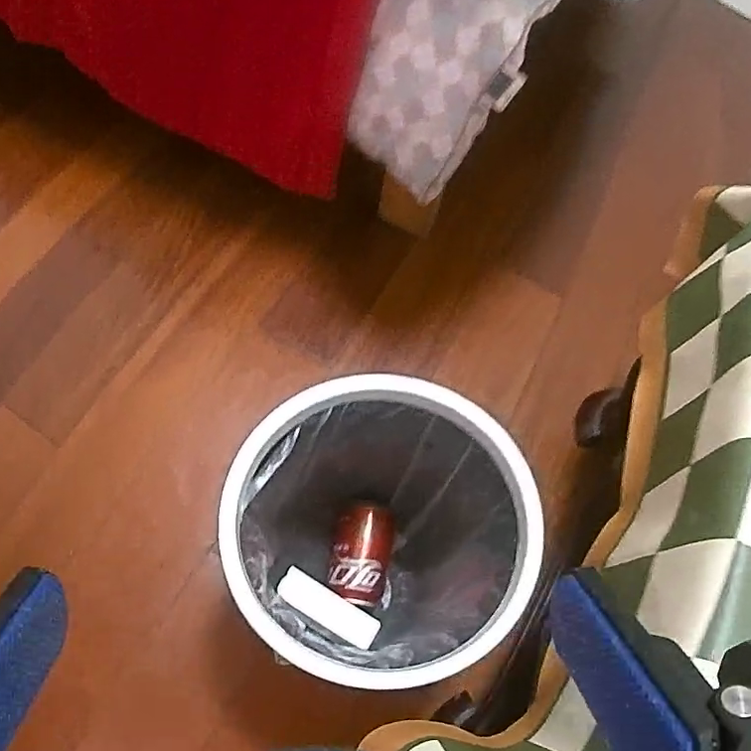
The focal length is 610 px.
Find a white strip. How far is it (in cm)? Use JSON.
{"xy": [330, 606], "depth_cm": 60.4}
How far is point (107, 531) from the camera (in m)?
0.708
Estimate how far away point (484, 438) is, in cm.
48.6
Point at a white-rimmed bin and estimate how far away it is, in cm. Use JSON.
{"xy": [246, 464], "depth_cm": 46.7}
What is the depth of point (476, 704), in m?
0.618
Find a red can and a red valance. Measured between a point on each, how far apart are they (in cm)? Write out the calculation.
Red can: at (363, 541), depth ≈ 64.9 cm
Red valance: at (193, 20), depth ≈ 70.5 cm
Offset in the image plane ≈ 70.7 cm
Depth offset = 70.5 − 64.9 = 5.6 cm
Distance = √(offset in the image plane² + depth offset²) = √(70.7² + 5.6²) = 70.9 cm
